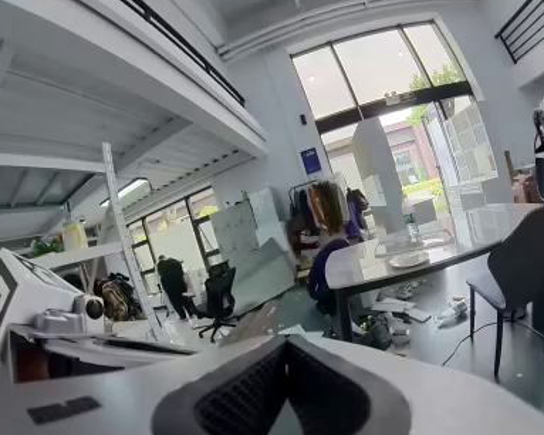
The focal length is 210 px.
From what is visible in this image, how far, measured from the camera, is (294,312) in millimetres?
2456

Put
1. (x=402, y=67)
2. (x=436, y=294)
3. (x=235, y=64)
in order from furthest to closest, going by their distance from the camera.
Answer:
1. (x=235, y=64)
2. (x=402, y=67)
3. (x=436, y=294)

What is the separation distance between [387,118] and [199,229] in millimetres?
5005

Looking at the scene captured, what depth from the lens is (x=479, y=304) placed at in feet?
3.629

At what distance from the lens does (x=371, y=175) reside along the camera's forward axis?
2.665m

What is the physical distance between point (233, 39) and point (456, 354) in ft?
18.878

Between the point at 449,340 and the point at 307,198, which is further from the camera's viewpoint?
the point at 307,198

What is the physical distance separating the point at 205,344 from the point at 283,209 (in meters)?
2.626

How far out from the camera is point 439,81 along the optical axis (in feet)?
11.044

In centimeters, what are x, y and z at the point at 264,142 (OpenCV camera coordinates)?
(-14.9, -146.7, 410.0)

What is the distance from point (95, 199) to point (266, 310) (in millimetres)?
3981

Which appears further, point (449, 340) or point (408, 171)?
point (408, 171)

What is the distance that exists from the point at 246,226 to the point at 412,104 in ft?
13.522

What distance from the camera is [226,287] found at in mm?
2786

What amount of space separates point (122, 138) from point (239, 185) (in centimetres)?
234.6

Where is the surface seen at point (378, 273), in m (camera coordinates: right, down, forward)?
(0.397, 0.209, 0.726)

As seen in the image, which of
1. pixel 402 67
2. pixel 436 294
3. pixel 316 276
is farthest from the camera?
pixel 402 67

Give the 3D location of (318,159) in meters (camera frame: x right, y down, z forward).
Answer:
(0.877, -1.096, 3.918)

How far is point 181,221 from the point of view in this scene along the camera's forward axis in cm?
511.9

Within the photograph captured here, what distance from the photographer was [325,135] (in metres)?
4.163

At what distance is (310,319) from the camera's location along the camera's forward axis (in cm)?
211.1

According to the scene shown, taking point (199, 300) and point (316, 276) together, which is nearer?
point (316, 276)

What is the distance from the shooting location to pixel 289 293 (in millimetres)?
3187
